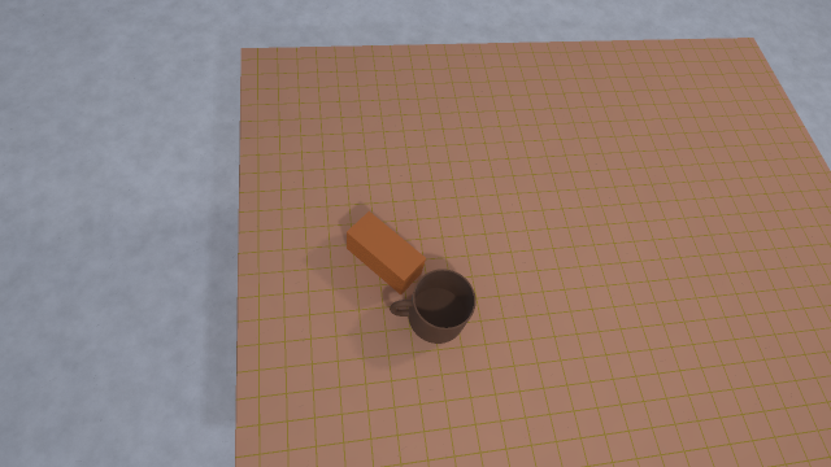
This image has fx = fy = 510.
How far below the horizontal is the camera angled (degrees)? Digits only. 63
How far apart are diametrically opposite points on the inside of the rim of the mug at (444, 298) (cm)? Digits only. 8
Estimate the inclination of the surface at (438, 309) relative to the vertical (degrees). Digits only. 90
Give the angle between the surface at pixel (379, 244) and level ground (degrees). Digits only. 0
